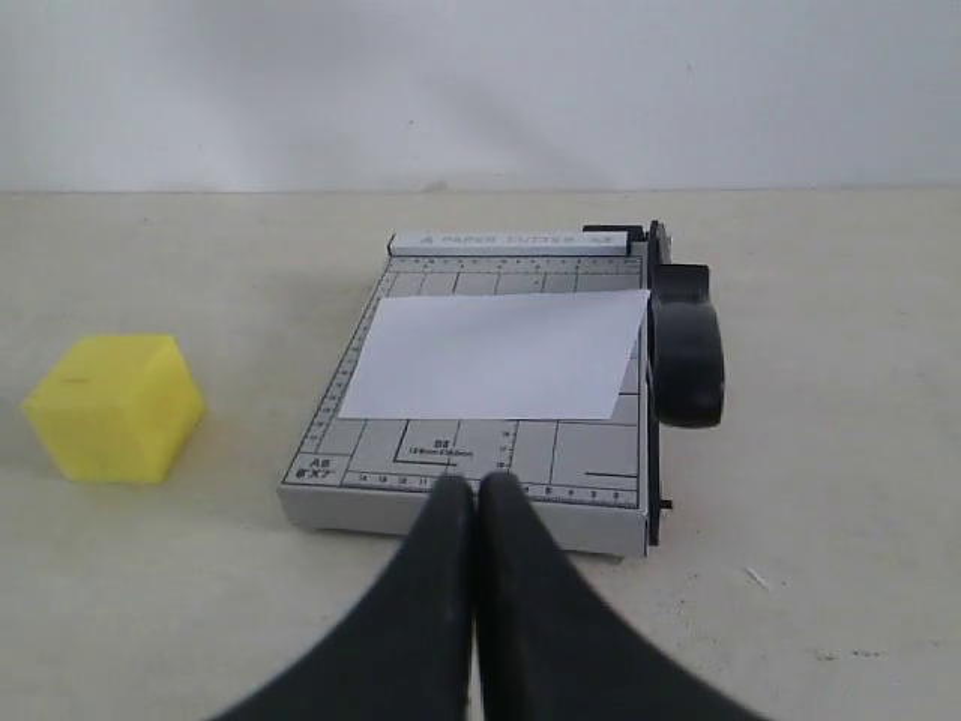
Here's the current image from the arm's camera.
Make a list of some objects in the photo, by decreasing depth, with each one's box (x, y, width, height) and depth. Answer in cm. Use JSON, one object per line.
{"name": "white paper sheet", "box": [339, 290, 310, 129], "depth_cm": 41.7}
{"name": "yellow cube", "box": [21, 335, 183, 149], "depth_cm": 39.8}
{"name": "gray paper cutter", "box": [278, 221, 446, 335], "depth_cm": 34.2}

